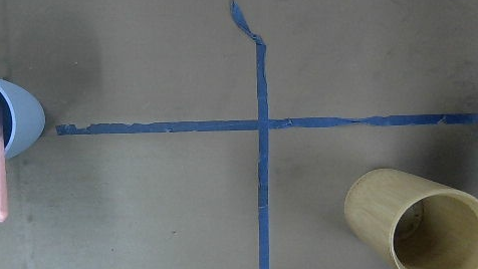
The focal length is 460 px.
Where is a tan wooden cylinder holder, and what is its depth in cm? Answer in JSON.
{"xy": [421, 230], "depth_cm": 46.3}
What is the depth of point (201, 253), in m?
0.486
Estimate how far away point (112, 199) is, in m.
0.481
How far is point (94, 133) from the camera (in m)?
0.472
